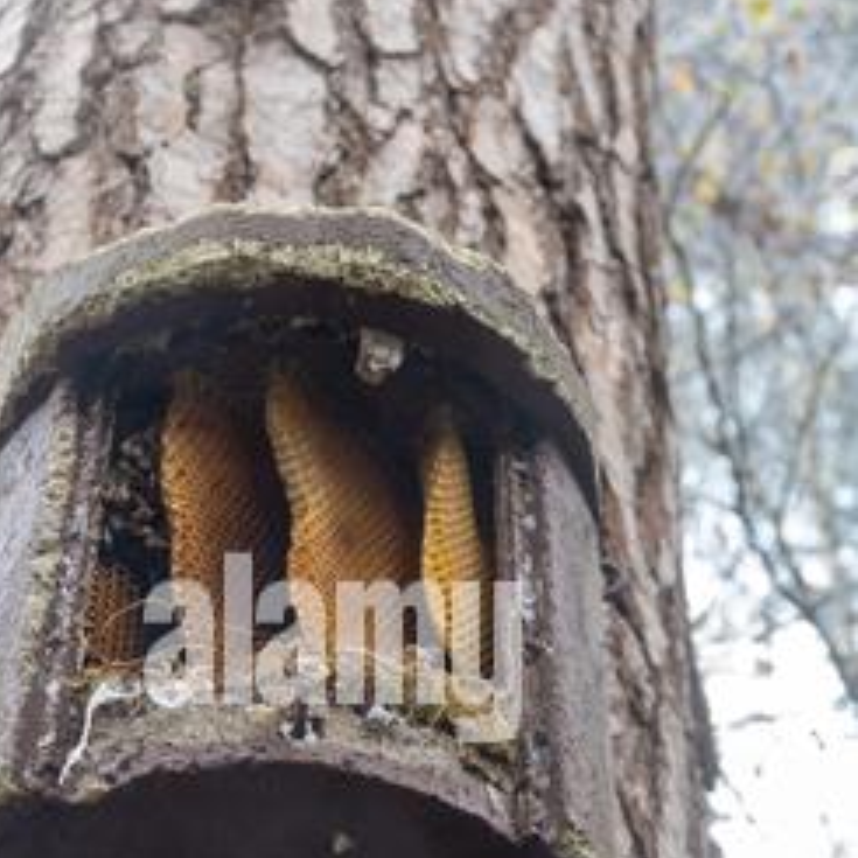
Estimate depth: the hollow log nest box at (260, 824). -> 89.2 cm
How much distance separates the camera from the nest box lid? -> 95.3 cm
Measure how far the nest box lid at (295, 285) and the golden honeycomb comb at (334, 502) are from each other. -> 7.2 cm
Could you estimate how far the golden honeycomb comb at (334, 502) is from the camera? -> 98.8 cm
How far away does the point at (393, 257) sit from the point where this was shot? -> 95.6 cm
